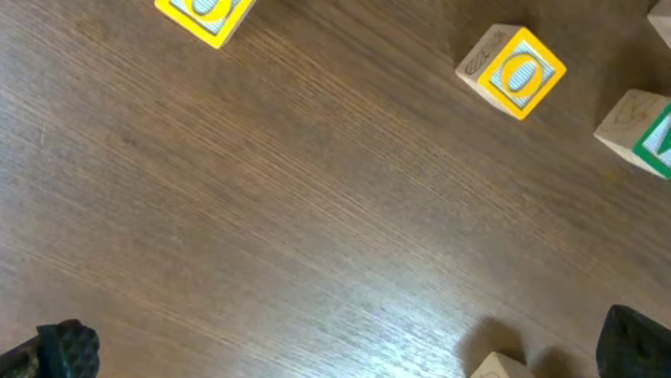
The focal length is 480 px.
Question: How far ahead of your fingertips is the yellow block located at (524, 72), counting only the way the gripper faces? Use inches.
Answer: 5.5 in

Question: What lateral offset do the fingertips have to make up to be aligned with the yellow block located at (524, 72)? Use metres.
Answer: 0.086 m right

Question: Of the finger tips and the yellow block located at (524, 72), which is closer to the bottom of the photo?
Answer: the finger tips

